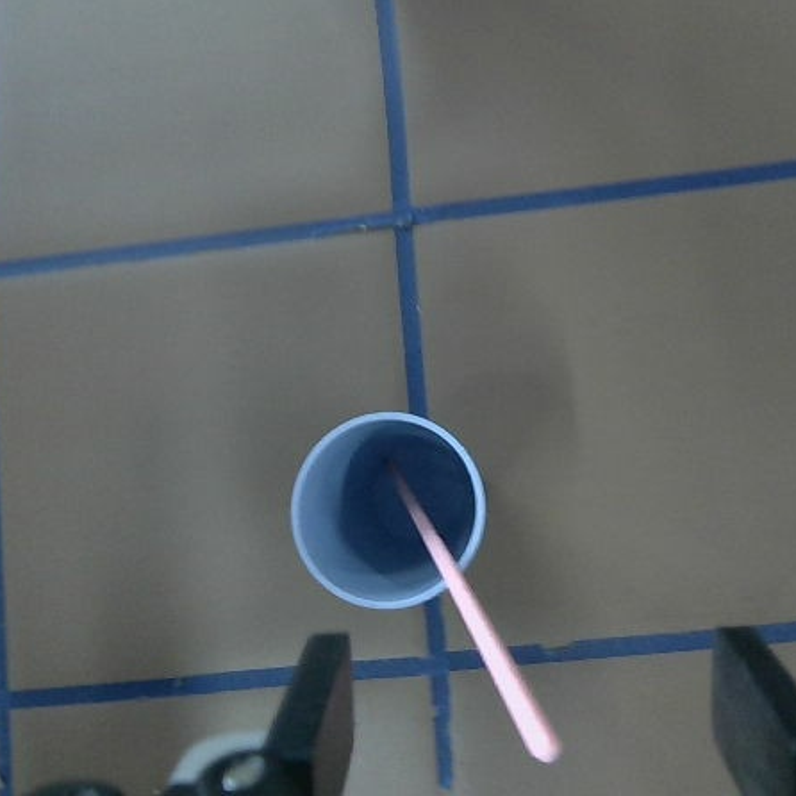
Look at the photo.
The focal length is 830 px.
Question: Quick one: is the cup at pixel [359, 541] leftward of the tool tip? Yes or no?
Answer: Yes.

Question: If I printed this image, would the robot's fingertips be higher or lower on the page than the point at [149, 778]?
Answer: In the image, the robot's fingertips appear higher than the point at [149, 778].

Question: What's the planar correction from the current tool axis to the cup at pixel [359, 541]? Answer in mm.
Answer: The gripper should go 65 mm left and 53 mm down.

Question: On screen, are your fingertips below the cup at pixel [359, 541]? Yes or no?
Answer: Yes.

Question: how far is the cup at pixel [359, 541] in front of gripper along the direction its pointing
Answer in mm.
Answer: 236 mm more.

